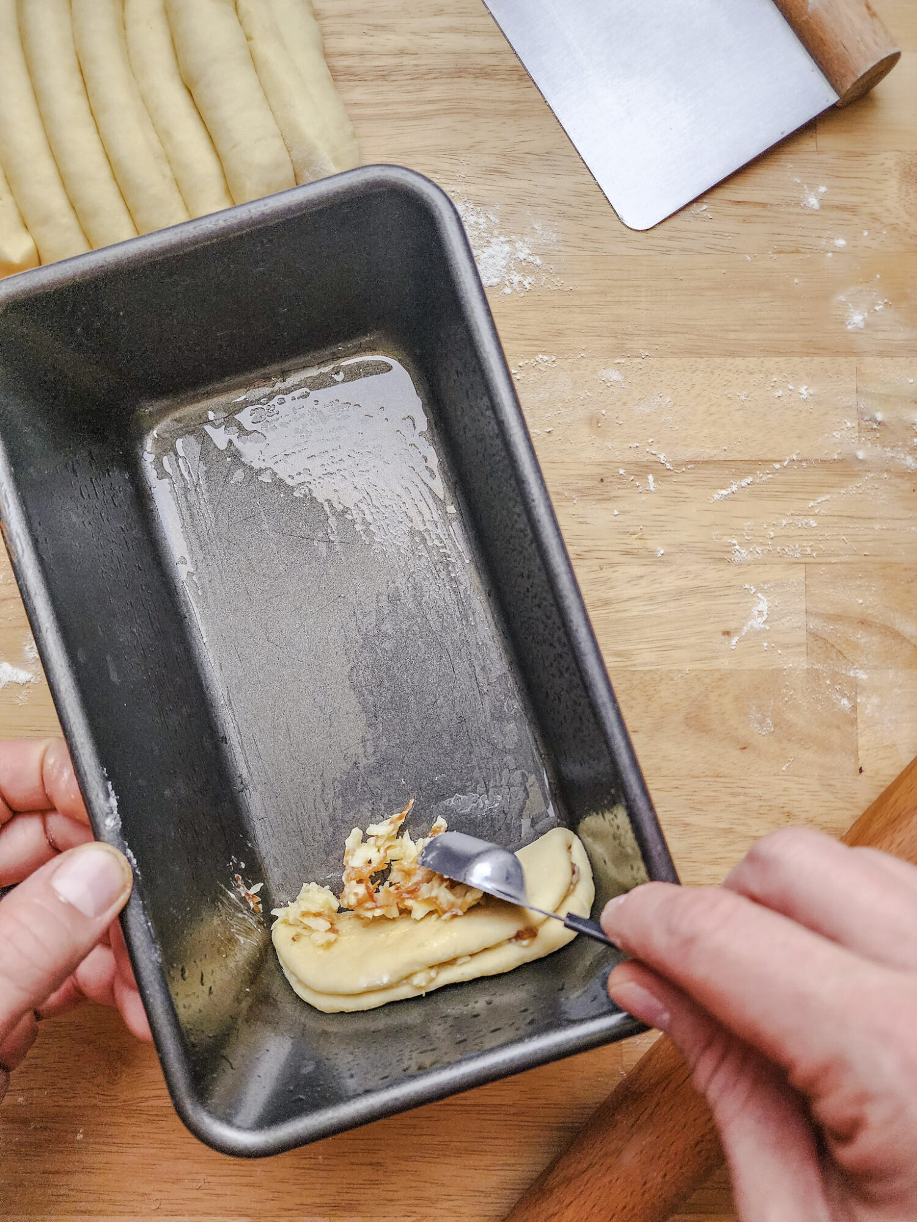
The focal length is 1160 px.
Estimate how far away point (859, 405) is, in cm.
43.2
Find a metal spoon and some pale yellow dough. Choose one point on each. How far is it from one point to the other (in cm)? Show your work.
Metal spoon: pixel (494, 876), depth ~ 35.5 cm
Pale yellow dough: pixel (439, 940), depth ~ 35.2 cm
Offset in the image plane ~ 2.5 cm
Depth offset = 35.5 - 35.2 = 0.3 cm
Total distance = sqrt(offset in the image plane**2 + depth offset**2) = sqrt(2.5**2 + 0.3**2) = 2.5 cm
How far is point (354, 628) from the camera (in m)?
0.404
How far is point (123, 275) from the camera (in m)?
0.360
